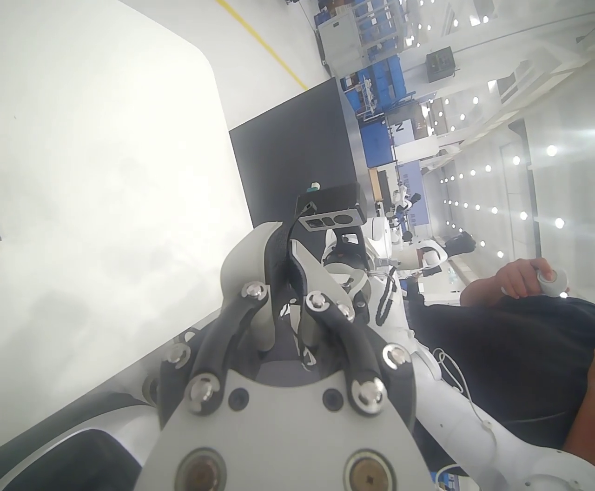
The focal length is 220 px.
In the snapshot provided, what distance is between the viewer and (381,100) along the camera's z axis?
204.48 inches

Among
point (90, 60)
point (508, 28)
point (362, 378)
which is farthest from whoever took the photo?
point (508, 28)

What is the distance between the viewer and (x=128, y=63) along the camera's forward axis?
351mm

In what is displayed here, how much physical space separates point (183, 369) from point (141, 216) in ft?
1.144

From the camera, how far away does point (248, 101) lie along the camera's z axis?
1952 mm

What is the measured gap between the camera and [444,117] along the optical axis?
5.275 meters

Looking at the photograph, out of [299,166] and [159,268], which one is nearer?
[159,268]

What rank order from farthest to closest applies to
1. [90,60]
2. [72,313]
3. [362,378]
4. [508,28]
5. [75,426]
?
[508,28] → [75,426] → [90,60] → [72,313] → [362,378]

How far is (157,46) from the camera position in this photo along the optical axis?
0.405 metres

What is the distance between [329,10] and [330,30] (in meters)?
0.393

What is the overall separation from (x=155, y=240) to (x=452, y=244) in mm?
2449

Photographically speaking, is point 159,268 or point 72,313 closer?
point 72,313

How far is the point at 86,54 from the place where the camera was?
29.3 centimetres

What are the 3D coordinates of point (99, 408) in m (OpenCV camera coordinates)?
(-0.545, 0.467, 0.590)

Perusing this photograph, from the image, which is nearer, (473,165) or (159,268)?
(159,268)

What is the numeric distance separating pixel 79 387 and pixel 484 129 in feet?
23.108

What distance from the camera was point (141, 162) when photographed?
13.97 inches

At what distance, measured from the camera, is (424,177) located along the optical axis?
6.058 metres

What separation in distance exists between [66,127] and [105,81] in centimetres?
11.0

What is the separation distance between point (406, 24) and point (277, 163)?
574.5 centimetres

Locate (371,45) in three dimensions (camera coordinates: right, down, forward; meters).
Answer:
(1.690, -4.091, 4.289)

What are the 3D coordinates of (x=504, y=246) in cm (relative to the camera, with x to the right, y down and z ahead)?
(521.2, 0.5, 508.3)

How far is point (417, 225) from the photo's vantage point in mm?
5725
